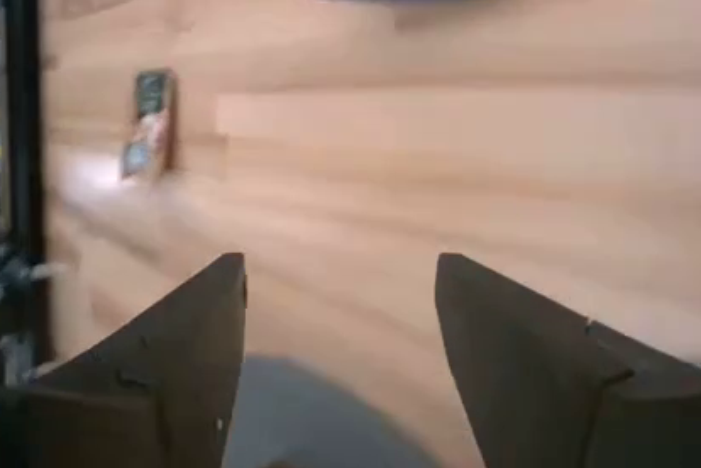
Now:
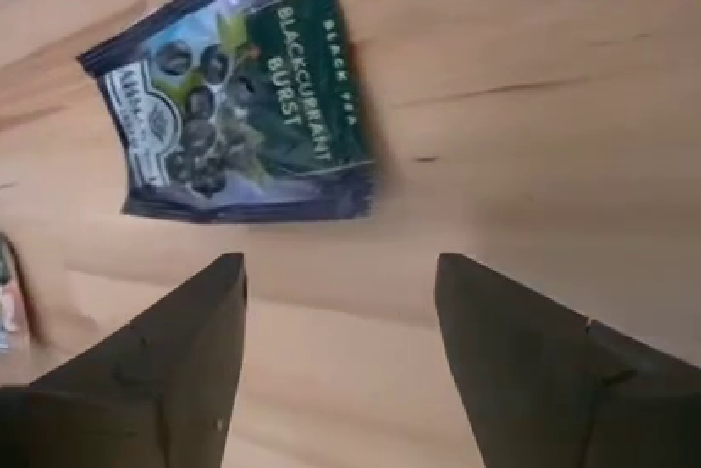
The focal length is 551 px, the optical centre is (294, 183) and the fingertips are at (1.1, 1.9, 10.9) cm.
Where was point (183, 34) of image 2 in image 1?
out of view
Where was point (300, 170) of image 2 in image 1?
out of view
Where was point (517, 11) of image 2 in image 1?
out of view
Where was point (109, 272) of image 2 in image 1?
[256, 87]
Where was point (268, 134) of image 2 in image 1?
out of view
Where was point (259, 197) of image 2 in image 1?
out of view
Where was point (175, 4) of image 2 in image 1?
out of view
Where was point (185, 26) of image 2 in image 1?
out of view
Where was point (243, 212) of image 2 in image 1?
out of view
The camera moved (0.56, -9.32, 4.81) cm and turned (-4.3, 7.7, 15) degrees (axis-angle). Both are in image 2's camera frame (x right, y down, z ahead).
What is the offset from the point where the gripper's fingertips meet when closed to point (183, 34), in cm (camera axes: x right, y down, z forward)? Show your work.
Match in image 1: out of view, so can't triangulate
Depth ≈ 14.0 cm
Right of the camera = (x - centre x) × depth / focal length = (183 - 294) × 14.0 / 551 = -2.8 cm
Down from the camera = (y - centre y) × depth / focal length = (34 - 183) × 14.0 / 551 = -3.8 cm
Offset = (right, down, depth) - fingertips = (-2.8, -3.8, 14.0) - (1.1, 1.9, 10.9) = (-3.9, -5.7, 3.1) cm
Would closing now pinch that exact spot? no
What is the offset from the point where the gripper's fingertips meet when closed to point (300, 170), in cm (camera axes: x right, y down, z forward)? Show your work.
Match in image 1: out of view, so can't triangulate
Depth ≈ 13.1 cm
Right of the camera = (x - centre x) × depth / focal length = (300 - 294) × 13.1 / 551 = 0.1 cm
Down from the camera = (y - centre y) × depth / focal length = (170 - 183) × 13.1 / 551 = -0.3 cm
Offset = (right, down, depth) - fingertips = (0.1, -0.3, 13.1) - (1.1, 1.9, 10.9) = (-1.0, -2.2, 2.2) cm
Would closing now pinch that exact spot? no
